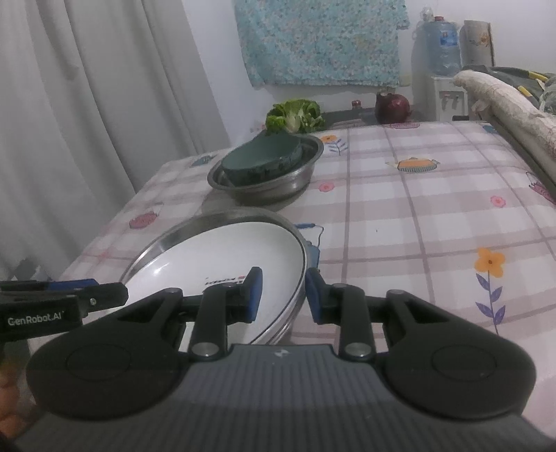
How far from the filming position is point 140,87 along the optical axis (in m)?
1.29

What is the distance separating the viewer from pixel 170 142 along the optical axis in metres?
1.58

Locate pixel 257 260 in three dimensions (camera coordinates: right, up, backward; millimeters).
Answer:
(-17, -34, -177)

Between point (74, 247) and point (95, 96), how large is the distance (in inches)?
30.46

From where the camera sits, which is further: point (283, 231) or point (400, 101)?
point (400, 101)

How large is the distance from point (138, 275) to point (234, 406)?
193 millimetres

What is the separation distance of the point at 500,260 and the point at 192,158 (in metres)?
0.64

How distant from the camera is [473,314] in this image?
14.3cm

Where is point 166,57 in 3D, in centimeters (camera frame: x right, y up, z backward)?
(-77.9, 104.2, -140.7)

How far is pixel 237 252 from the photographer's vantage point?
7.51 inches

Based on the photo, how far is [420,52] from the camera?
1438 mm

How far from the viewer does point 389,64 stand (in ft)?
5.24

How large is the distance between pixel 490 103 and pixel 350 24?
1578 millimetres

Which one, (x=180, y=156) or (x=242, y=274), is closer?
(x=242, y=274)

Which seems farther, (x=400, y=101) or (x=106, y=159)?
(x=106, y=159)

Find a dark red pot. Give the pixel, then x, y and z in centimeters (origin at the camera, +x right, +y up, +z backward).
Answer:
(393, 108), at (26.8, 24.9, -55.1)

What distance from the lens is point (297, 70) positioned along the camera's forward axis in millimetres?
1823

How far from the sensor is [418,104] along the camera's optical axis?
1713 millimetres
